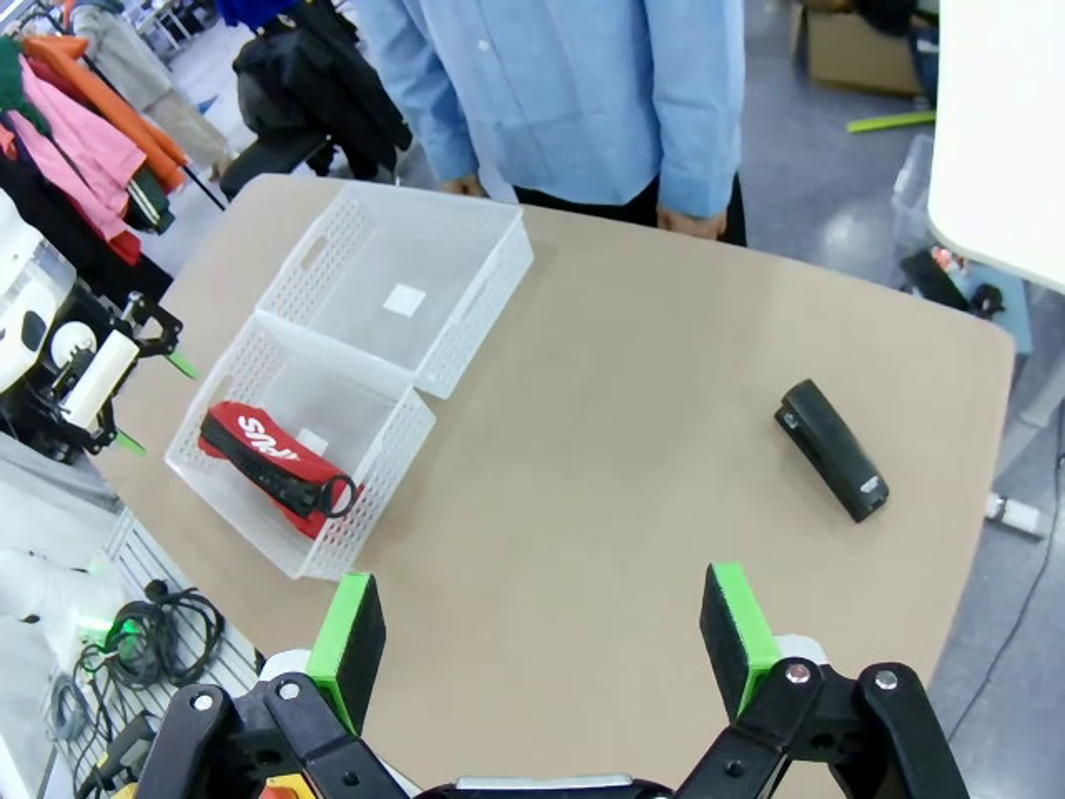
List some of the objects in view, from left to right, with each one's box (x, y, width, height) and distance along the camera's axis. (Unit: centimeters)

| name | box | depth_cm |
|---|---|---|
| black jacket | [0, 155, 171, 153] | 127.3 |
| pink garment | [8, 57, 138, 184] | 133.3 |
| white plastic basket | [166, 318, 268, 261] | 62.9 |
| red pouch | [198, 401, 163, 138] | 52.1 |
| black jacket | [233, 30, 178, 140] | 185.2 |
| white plastic basket | [256, 181, 276, 217] | 71.2 |
| black stapler | [775, 380, 114, 143] | 43.7 |
| cardboard box | [792, 3, 130, 94] | 163.3 |
| white plastic basket | [892, 135, 43, 121] | 139.3 |
| white power strip | [985, 491, 68, 48] | 104.0 |

